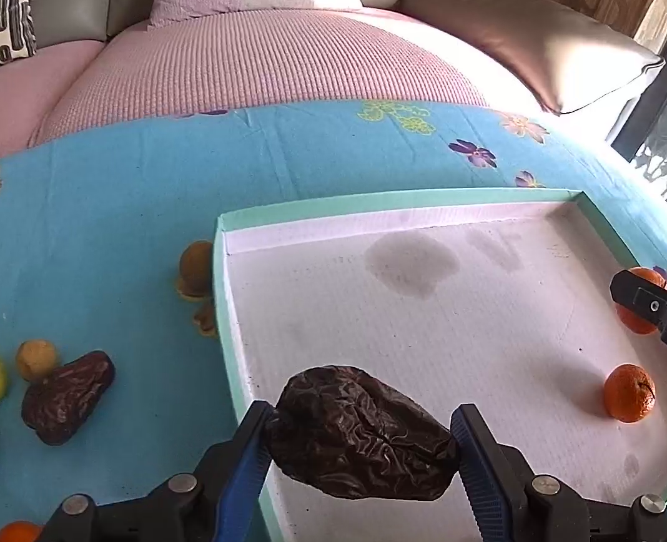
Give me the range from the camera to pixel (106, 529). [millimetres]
59 mm

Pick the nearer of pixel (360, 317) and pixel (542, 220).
pixel (360, 317)

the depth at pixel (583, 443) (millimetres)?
165 mm

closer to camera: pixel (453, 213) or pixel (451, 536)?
pixel (451, 536)

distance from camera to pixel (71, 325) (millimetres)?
179 mm

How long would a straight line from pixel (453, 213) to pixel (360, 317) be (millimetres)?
105 mm

